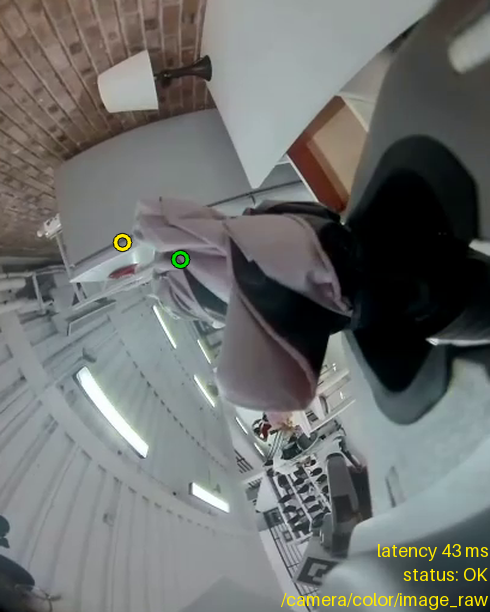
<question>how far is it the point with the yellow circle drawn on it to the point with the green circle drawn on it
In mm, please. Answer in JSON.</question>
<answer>{"value_mm": 700}</answer>
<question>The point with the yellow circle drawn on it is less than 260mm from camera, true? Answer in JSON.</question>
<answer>{"value": false}</answer>
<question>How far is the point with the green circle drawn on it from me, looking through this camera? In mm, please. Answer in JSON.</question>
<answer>{"value_mm": 90}</answer>
